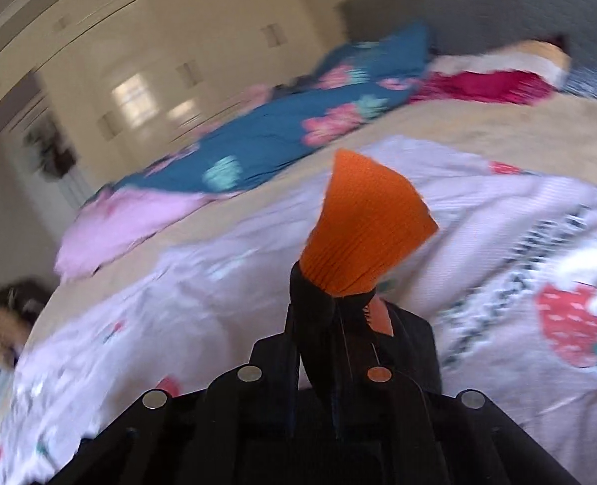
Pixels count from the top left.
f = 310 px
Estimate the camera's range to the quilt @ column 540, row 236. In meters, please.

0.25 m

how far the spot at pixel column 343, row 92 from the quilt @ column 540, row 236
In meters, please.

0.80 m

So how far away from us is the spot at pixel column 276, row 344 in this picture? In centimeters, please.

10 cm

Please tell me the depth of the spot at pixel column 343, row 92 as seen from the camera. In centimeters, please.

89 cm

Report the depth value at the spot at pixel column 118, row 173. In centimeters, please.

224 cm

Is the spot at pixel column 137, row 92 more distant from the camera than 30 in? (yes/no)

yes

